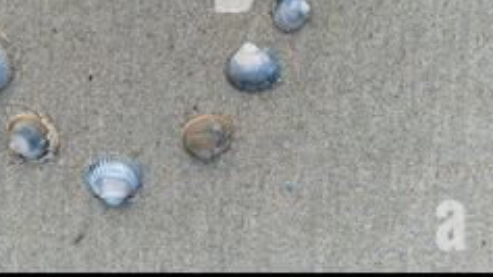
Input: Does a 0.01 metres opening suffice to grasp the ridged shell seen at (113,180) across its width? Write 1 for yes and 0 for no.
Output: 0
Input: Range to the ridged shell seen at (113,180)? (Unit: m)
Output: 0.654 metres
